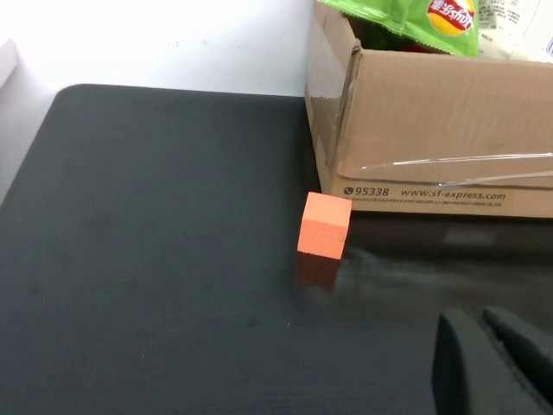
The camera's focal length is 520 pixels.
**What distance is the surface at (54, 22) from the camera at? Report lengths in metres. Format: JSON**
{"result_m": 0.547}

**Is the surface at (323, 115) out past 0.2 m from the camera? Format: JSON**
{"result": true}

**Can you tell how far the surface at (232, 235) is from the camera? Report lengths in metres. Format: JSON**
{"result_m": 0.419}

